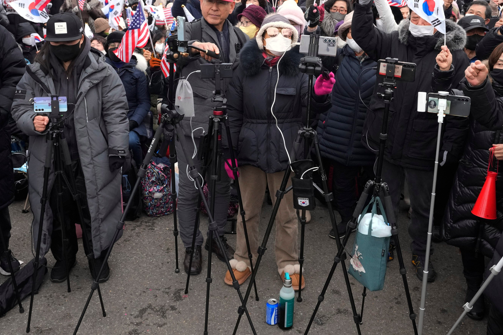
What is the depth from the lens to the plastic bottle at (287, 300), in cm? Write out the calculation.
Opposite edges: (288, 272), (284, 329)
Actual span across the line of sight ≈ 39.4 cm
Span in pixels = sqrt((288 - 284)^2 + (329 - 272)^2) = 57 px
Focal length ≈ 500 px
Depth = focal length * actual span / span in pixels = 500 * 39.4 / 57 = 345.6 cm
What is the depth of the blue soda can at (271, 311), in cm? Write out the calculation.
Opposite edges: (272, 298), (271, 325)
Actual span across the line of sight ≈ 18.8 cm
Span in pixels = sqrt((272 - 271)^2 + (325 - 298)^2) = 27 px
Depth = focal length * actual span / span in pixels = 500 * 18.8 / 27 = 348.1 cm
